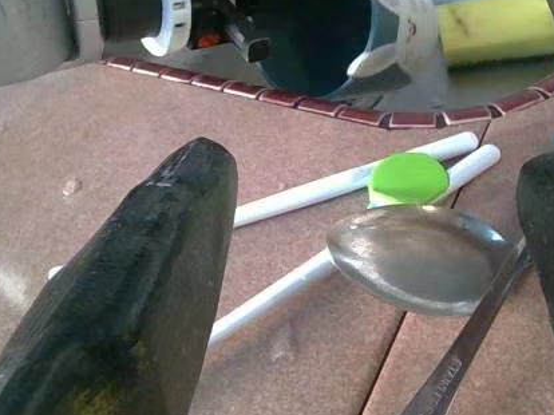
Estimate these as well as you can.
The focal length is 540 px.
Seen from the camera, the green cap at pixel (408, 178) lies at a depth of 7.0 in.
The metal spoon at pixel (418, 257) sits 6.1 in from the camera.
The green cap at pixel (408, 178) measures 1.0 in across.
